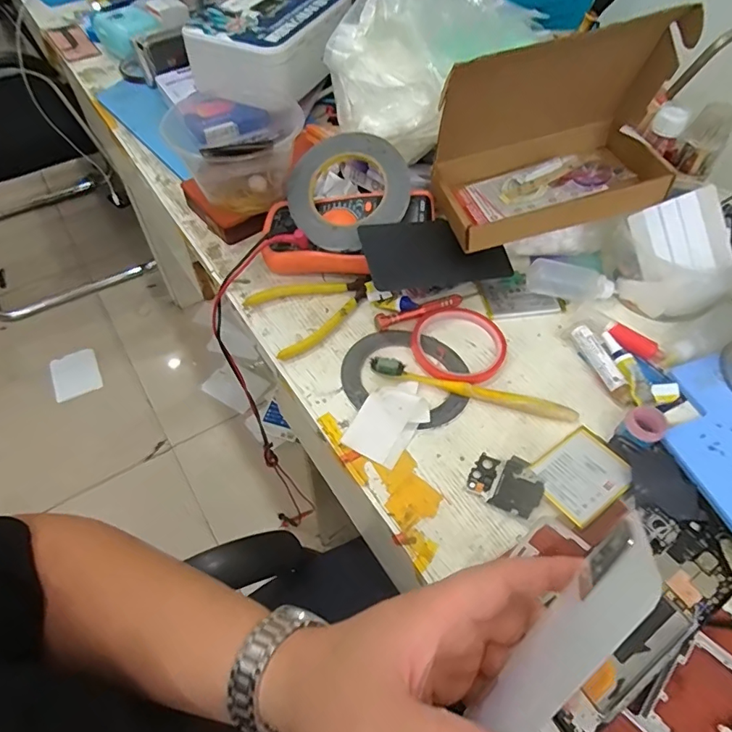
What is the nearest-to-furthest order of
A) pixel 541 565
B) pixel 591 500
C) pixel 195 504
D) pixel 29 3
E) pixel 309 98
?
1. pixel 541 565
2. pixel 591 500
3. pixel 309 98
4. pixel 29 3
5. pixel 195 504

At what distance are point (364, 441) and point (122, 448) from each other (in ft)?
4.297

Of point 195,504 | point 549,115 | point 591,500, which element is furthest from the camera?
point 195,504

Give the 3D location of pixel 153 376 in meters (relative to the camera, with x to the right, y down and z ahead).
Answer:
(-0.627, 0.033, 1.443)

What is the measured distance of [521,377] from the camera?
471mm

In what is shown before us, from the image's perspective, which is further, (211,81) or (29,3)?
(29,3)

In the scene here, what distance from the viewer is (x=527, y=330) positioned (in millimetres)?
511

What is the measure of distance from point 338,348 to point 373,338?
1.45 inches

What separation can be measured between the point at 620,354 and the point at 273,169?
40.7cm

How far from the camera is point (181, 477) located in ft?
4.227

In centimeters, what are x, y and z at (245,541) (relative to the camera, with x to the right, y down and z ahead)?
(-12.4, 18.0, 49.7)

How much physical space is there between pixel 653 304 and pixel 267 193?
1.430 feet

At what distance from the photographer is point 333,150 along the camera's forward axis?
1.723 ft

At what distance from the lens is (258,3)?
0.697 meters

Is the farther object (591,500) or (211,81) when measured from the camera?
(211,81)

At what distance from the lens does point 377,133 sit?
0.532 meters

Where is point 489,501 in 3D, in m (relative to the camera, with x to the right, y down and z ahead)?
(0.099, 0.109, 0.395)

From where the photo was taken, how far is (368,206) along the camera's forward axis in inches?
20.65

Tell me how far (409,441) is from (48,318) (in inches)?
62.92

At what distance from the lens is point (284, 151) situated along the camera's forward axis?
532mm

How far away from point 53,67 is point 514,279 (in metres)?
1.320

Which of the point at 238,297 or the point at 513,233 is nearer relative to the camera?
the point at 513,233

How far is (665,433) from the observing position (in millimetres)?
407
